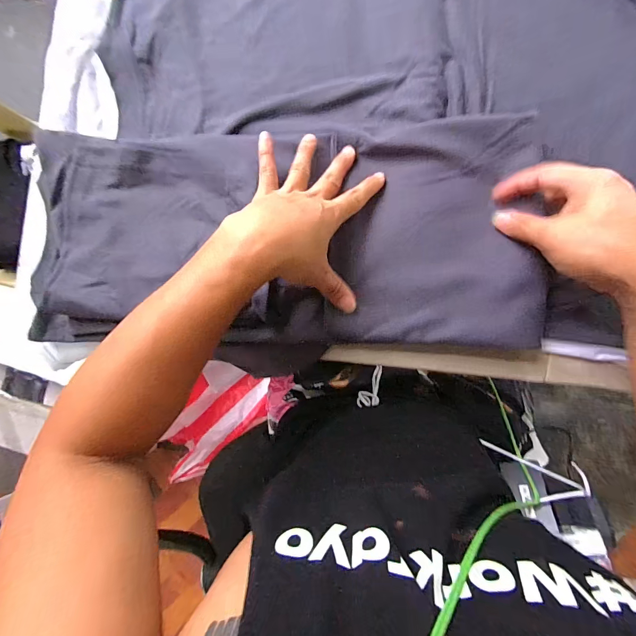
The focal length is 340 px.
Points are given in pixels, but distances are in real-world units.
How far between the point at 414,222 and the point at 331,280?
0.340 feet

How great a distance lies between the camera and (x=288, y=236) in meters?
0.241

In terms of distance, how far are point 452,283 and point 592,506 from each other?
0.987ft

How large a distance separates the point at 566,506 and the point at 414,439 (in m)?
0.176

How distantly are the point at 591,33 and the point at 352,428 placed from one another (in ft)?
1.706

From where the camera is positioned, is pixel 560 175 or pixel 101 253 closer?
pixel 560 175

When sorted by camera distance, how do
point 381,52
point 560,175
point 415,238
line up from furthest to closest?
point 381,52 > point 415,238 > point 560,175

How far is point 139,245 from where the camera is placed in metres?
0.349

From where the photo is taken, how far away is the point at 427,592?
0.624ft

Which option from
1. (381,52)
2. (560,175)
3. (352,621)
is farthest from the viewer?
(381,52)

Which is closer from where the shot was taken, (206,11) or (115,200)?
(115,200)

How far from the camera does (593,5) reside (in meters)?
0.348

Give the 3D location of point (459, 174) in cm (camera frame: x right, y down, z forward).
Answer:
(13.8, -14.0, 32.6)

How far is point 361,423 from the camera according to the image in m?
0.472

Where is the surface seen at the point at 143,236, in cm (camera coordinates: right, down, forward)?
(-18.4, -8.6, 35.2)

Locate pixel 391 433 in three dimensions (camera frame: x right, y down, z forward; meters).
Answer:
(0.102, 0.160, 0.463)

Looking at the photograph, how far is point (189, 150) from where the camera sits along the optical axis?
0.361 m

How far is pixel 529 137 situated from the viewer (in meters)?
0.313

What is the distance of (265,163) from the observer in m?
0.319

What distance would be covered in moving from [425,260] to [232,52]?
32.7cm

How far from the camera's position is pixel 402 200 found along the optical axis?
335 millimetres

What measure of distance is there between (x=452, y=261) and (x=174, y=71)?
38.0cm

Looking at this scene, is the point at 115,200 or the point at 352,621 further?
the point at 115,200
